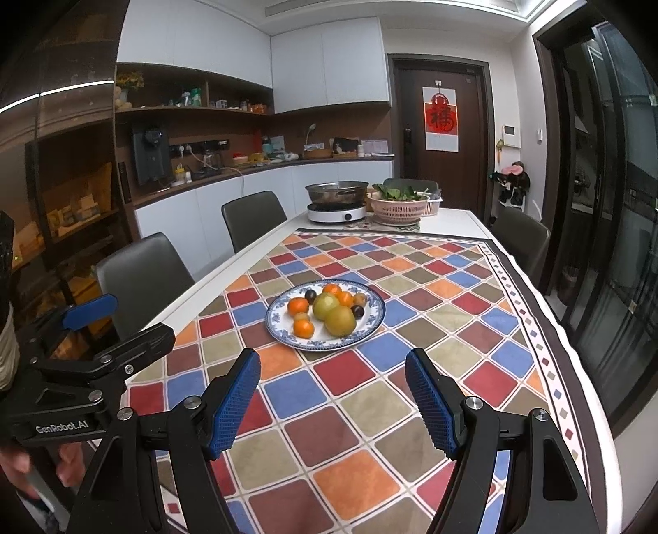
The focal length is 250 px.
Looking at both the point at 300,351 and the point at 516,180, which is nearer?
the point at 300,351

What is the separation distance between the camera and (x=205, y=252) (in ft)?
4.119

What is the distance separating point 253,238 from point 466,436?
1120 mm

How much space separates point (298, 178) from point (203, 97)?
113.5 cm

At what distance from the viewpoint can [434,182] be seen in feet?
4.619

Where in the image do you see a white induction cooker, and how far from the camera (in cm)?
(337, 212), 94.5 cm

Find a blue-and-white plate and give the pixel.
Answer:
(376,316)

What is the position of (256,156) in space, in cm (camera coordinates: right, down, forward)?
(-69.8, -116.1, 205.1)

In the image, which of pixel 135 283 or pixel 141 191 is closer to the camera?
pixel 135 283

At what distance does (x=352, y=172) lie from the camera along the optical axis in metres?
2.004

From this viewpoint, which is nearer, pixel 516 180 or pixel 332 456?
pixel 332 456

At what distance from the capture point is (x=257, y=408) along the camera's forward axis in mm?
295

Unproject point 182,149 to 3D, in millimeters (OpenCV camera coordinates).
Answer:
(-1025, -913, 1335)

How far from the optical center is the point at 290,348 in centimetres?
39.7

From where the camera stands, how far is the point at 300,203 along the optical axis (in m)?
2.243

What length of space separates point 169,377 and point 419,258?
0.645 metres

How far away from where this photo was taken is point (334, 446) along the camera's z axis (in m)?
0.245

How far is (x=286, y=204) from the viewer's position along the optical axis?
2.084 meters

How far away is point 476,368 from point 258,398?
31.7 centimetres
